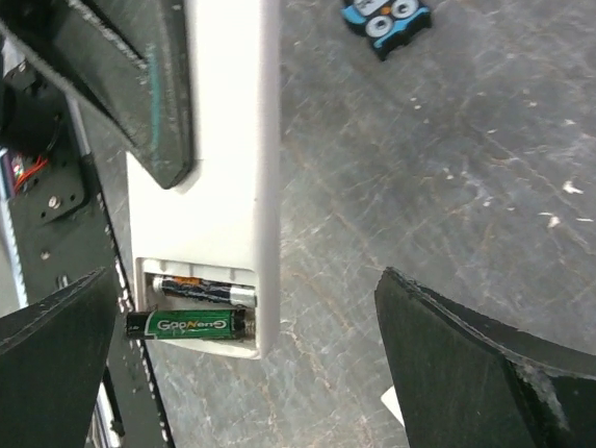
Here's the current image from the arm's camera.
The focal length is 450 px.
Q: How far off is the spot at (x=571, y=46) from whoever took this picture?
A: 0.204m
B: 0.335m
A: B
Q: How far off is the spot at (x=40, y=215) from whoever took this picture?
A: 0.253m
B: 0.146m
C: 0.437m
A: C
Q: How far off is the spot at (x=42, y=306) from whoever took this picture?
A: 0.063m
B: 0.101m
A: B
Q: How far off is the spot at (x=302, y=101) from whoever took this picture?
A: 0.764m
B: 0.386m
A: B
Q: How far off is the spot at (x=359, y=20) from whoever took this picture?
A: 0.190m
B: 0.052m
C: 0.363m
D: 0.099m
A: C
